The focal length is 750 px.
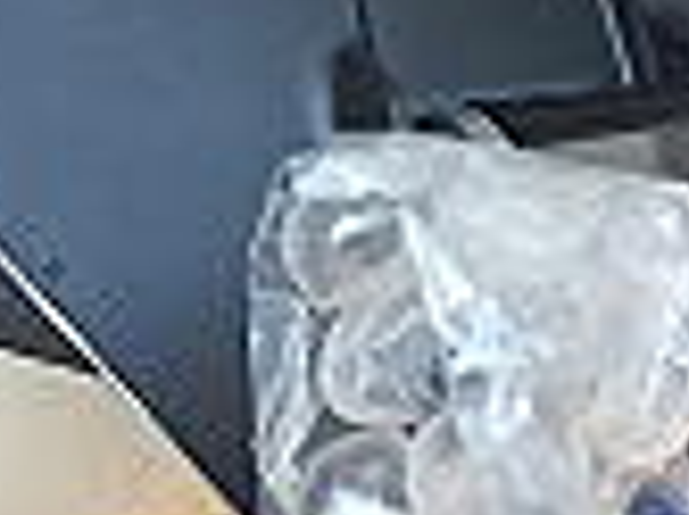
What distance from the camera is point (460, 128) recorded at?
0.35m

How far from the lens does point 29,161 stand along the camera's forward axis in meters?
0.38

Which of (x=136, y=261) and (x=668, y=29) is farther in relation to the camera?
(x=668, y=29)

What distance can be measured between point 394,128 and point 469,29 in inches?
4.46

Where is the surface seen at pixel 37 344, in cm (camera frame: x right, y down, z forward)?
(-15.7, 4.4, 39.4)

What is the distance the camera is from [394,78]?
45.4 cm

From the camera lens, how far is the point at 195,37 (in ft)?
1.33

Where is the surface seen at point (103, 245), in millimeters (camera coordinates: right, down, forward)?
(-122, -7, 386)

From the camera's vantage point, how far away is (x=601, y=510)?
13.4 centimetres

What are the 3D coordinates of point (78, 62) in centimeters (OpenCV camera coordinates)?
(-13.8, -10.2, 39.0)

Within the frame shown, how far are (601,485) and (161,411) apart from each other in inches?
11.14

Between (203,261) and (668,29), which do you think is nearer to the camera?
(203,261)

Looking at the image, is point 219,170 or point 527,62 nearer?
point 219,170

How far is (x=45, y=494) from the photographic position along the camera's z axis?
68.6 cm

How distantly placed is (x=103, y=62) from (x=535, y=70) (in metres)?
0.27

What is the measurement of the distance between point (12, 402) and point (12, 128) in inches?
14.55

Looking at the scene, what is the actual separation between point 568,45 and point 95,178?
0.32 m

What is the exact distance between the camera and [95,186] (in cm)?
38.8

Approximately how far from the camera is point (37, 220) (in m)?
0.38

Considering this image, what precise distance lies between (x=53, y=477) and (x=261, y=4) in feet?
1.57

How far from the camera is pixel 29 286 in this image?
0.38m
